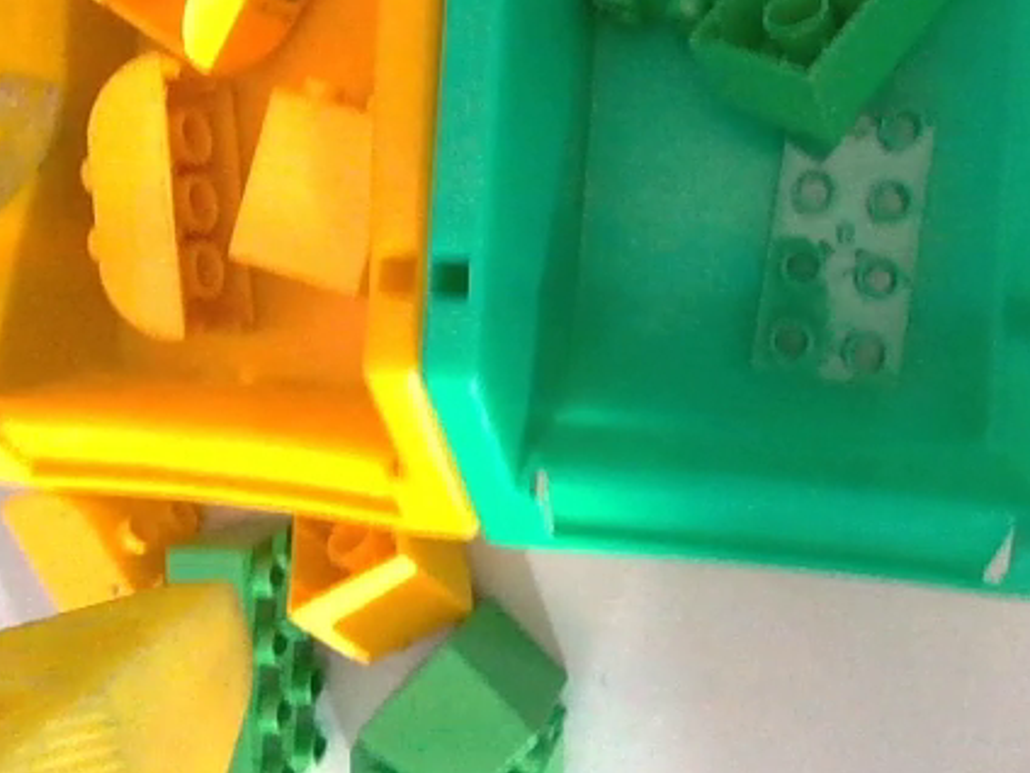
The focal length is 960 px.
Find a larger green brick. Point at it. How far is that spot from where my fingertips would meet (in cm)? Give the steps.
Where the fingertips would meet: at (650, 633), depth ≈ 9.4 cm
Larger green brick: at (460, 754), depth ≈ 20.7 cm
Ahead = object depth - fingertip depth = 20.7 - 9.4 = 11.3 cm
Right of the fingertips ≈ -4.0 cm
Down from the fingertips ≈ 6.7 cm
Total distance = √(ahead² + right² + down²) = √(11.3² + (-4.0)² + 6.7²) = 13.7 cm
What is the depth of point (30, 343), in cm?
21.6
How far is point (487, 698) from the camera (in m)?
0.21
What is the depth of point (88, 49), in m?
0.23
